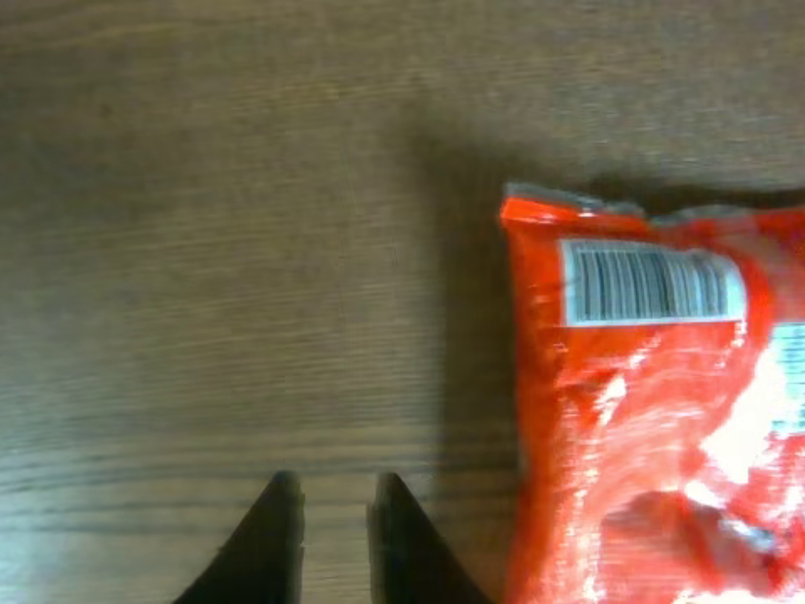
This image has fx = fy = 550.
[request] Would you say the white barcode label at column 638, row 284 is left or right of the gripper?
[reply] right
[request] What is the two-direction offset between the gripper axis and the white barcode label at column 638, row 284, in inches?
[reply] right by 2.7 inches; up by 0.9 inches
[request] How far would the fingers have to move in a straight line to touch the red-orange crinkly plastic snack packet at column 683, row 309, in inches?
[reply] 3.5 inches
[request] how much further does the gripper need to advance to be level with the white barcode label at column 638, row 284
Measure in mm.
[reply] 41 millimetres
